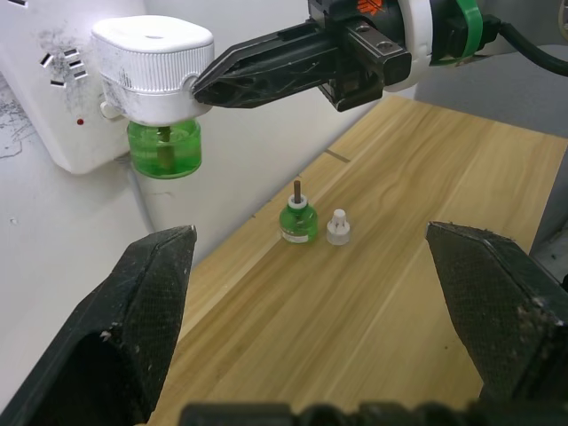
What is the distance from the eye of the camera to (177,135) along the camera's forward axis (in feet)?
0.649

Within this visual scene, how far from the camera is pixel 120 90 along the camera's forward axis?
178 mm

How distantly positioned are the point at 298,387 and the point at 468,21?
0.287 meters

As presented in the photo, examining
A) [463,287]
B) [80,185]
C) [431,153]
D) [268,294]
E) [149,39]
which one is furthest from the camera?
[431,153]

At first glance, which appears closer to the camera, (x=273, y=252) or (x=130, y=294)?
(x=130, y=294)

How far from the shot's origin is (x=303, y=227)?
0.404 meters

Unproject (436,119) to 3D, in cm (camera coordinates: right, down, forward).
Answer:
(25.7, -15.1, 58.7)

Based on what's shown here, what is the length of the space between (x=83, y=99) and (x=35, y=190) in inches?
2.87

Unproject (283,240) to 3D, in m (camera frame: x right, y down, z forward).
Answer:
(0.000, 0.037, 0.416)

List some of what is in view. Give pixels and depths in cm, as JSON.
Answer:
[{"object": "green liquid bottle", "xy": [165, 148], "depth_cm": 19.9}, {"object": "brown wick", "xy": [297, 189], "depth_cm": 38.8}, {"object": "small white cap", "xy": [336, 227], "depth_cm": 40.2}]

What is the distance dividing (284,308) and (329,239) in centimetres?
10.0

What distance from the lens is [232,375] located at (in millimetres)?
310

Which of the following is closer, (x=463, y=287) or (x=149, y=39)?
(x=463, y=287)

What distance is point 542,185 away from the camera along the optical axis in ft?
1.491

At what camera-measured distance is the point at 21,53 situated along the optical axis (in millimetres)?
181

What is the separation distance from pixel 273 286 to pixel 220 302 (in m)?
0.058

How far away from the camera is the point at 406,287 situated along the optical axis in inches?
14.10

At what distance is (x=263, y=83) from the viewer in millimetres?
173
